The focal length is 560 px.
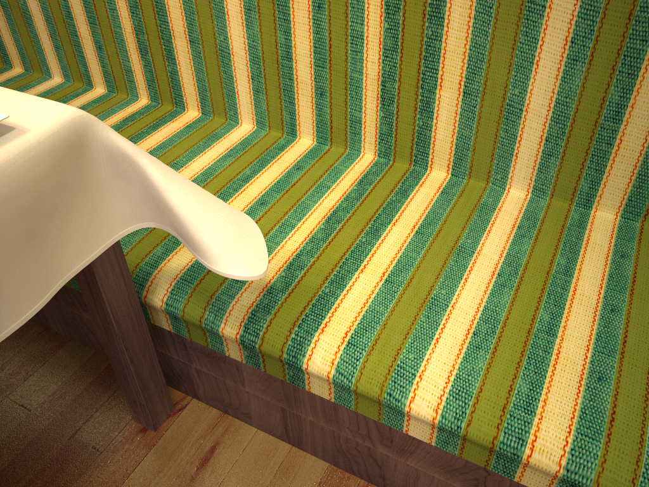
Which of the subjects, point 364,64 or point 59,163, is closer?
point 59,163

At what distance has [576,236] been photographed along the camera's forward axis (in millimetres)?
1196

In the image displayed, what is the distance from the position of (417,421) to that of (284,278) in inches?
14.7

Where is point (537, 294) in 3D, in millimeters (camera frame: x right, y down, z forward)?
(404, 97, 1066)

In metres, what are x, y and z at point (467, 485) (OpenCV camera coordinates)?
(0.25, 0.42, 0.98)

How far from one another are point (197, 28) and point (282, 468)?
111 centimetres

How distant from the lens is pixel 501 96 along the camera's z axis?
3.96 ft

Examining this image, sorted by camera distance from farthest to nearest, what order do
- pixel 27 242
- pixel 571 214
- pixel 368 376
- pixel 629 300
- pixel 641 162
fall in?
pixel 571 214 → pixel 641 162 → pixel 629 300 → pixel 368 376 → pixel 27 242

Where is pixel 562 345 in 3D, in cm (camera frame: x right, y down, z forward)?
(41, 18, 97)

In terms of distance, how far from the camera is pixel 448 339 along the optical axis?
0.99 meters

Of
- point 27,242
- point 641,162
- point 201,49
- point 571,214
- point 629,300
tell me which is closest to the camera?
point 27,242

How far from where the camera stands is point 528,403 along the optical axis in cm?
89

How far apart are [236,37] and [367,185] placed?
1.69ft

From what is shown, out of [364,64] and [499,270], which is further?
[364,64]

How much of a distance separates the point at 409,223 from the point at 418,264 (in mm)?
136

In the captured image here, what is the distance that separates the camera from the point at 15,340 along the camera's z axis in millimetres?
1464

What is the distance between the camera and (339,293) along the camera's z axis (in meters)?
1.08

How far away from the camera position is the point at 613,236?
1194 millimetres

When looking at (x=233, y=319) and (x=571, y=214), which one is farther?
(x=571, y=214)

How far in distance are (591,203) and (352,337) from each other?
65 centimetres

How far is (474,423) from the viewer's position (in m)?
0.89

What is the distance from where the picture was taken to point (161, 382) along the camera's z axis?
3.99 feet

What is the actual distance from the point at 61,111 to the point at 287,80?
29.4 inches
